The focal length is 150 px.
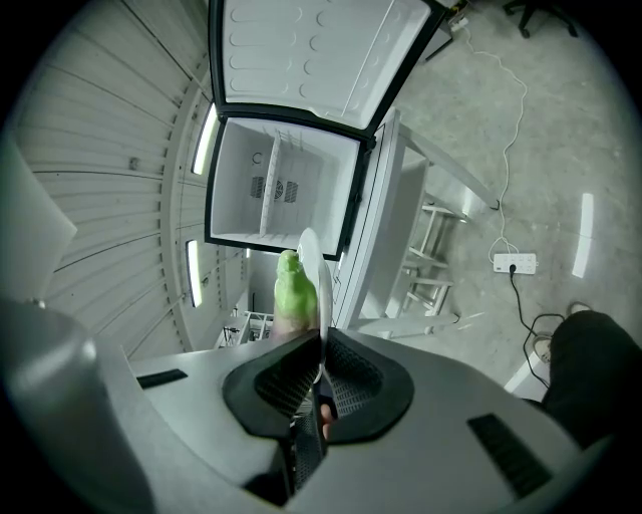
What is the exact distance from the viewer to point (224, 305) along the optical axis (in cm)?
379.6

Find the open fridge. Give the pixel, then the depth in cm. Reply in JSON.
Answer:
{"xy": [282, 186], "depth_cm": 58.8}

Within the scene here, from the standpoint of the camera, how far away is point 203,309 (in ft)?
9.127

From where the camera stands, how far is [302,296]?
10.7 cm

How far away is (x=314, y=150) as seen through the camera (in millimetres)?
509

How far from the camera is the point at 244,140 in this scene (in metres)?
0.430

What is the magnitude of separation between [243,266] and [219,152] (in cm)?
489.5

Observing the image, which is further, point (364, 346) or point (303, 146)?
point (303, 146)

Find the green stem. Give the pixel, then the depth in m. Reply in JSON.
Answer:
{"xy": [293, 292], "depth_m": 0.106}

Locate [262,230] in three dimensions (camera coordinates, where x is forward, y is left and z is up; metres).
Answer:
(0.486, 0.208, 0.089)

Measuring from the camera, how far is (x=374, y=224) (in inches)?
15.15

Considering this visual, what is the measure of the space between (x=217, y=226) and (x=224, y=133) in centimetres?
29.1

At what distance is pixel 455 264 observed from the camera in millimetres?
774

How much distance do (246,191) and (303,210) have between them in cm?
25.7

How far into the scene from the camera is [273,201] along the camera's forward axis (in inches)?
23.12

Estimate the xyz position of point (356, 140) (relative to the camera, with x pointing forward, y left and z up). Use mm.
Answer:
(386, -99, 354)

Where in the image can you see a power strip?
(514, 264)

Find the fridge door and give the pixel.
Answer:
(312, 55)

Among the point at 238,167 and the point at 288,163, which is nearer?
the point at 238,167

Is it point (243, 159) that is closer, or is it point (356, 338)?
point (356, 338)
